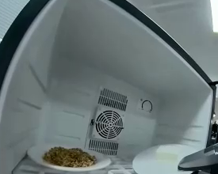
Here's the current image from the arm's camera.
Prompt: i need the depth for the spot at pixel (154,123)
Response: 39.3 centimeters

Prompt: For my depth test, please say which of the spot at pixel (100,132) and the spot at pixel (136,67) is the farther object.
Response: the spot at pixel (100,132)

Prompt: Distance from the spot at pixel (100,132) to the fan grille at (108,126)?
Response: 2.8 centimeters

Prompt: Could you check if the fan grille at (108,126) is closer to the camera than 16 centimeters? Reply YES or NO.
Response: NO

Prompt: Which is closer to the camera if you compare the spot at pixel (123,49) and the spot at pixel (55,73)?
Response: the spot at pixel (123,49)

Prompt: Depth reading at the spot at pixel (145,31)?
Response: 18.1 centimeters

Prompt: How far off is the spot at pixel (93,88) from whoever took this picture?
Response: 35.1 centimeters

